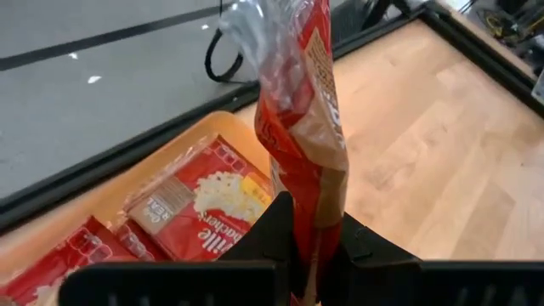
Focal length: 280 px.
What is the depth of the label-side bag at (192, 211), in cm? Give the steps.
Actual span ≈ 10.3 cm
Endpoints: (159, 245), (245, 159)
Apparent span = √((245 - 159)² + (245 - 159)²) = 122 px
Depth = focal length · actual span / apparent span = 280 · 10.3 / 122 = 23.6 cm
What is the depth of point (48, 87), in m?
1.186
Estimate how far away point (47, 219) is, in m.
0.226
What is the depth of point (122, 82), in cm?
131.5
